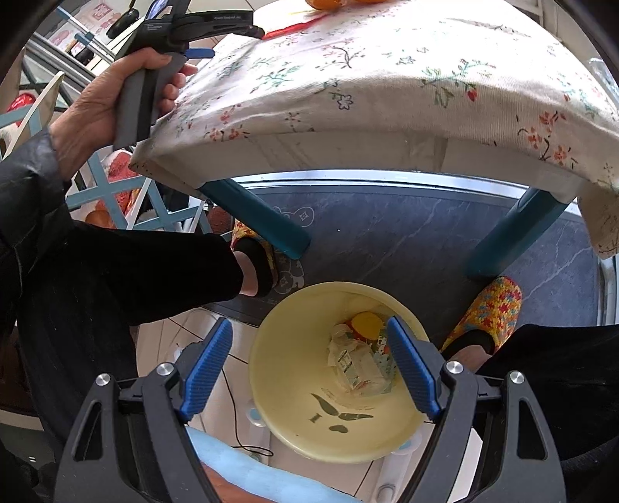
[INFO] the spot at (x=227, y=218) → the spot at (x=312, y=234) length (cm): 27
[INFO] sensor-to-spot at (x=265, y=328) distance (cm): 28
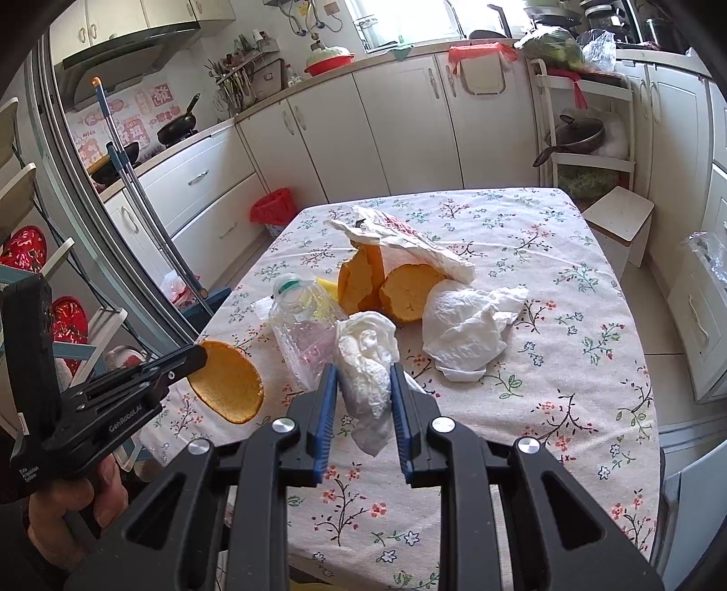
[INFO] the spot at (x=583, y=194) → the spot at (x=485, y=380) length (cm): 98
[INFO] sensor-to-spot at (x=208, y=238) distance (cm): 120
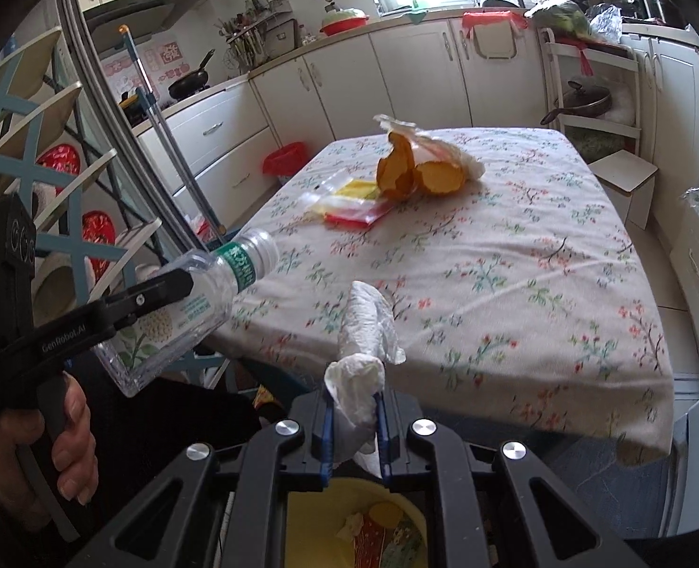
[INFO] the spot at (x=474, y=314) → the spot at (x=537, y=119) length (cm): 128
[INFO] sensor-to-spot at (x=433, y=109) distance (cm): 114
